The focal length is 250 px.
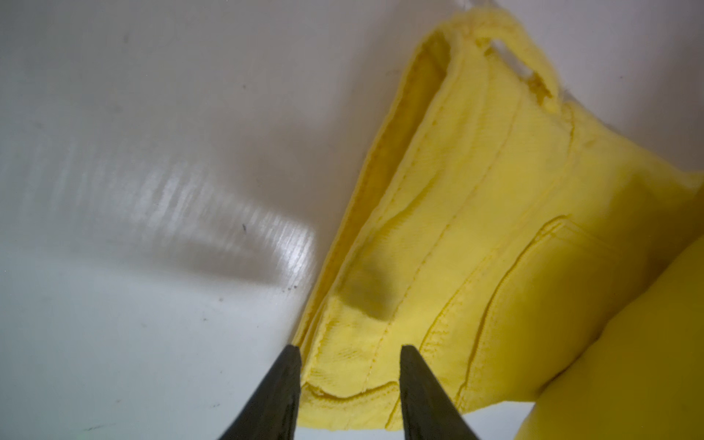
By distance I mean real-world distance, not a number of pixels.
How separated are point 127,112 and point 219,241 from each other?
0.047 metres

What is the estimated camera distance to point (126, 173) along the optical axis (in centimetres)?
7.8

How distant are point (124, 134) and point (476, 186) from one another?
0.123 metres

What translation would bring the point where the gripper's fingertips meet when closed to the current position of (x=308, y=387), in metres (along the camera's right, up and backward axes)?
(-0.021, -0.028, -0.027)

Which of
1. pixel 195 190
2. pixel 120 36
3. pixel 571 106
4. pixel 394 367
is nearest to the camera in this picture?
pixel 120 36

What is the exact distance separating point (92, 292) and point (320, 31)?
0.117 metres

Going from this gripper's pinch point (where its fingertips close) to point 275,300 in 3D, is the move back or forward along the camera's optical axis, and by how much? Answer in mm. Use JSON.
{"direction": "forward", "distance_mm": 20}

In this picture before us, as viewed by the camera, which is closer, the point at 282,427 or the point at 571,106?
the point at 282,427

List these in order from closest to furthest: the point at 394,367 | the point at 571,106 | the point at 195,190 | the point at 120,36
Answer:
the point at 120,36, the point at 195,190, the point at 571,106, the point at 394,367

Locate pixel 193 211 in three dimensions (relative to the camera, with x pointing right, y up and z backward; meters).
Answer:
(-0.057, 0.003, -0.088)

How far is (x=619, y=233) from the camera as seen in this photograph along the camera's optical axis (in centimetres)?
14.6

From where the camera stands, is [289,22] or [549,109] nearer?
[289,22]

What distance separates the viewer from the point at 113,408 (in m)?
0.109

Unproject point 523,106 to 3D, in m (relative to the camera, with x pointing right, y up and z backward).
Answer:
(0.064, 0.039, -0.091)

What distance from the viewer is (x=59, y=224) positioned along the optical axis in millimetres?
77

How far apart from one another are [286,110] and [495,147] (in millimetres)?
78

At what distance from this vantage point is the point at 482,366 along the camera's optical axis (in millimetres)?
162

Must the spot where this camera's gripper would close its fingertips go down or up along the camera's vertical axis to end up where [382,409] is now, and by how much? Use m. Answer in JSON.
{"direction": "down", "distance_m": 0.056}

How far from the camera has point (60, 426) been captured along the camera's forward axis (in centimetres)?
10.4

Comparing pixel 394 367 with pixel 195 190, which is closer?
pixel 195 190

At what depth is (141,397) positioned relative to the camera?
112 millimetres

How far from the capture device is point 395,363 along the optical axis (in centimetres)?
13.6

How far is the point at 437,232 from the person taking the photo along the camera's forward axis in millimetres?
108

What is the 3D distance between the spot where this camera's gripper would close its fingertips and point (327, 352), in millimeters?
25

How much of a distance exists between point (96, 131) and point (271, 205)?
0.175 ft

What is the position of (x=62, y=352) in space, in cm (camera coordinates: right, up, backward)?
(-10.9, -4.7, -9.3)
